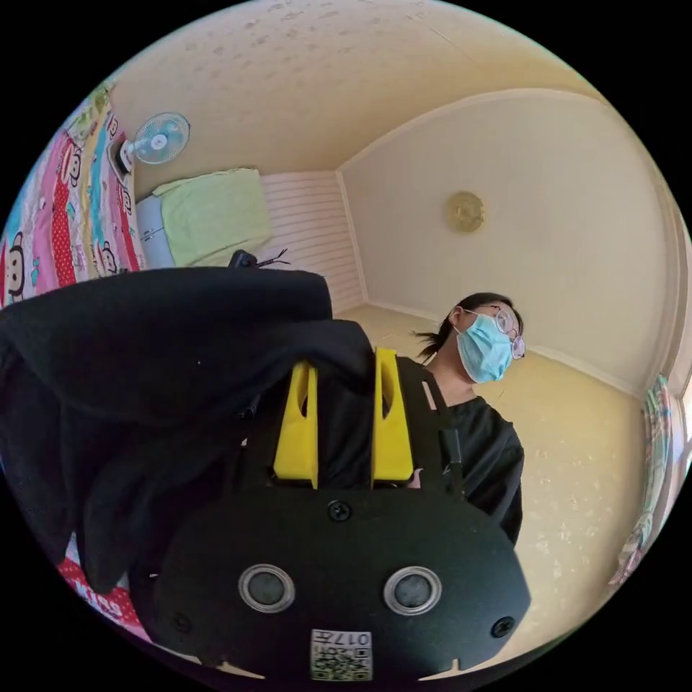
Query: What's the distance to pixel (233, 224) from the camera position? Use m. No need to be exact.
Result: about 1.81 metres
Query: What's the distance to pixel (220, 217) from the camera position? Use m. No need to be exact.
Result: about 1.68 metres
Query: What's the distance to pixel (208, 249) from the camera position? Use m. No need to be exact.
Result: about 1.76 metres
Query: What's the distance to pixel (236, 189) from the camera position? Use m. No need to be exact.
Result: about 1.64 metres
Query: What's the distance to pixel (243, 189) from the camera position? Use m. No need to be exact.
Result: about 1.69 metres
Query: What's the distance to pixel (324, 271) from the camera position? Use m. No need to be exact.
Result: about 2.94 metres
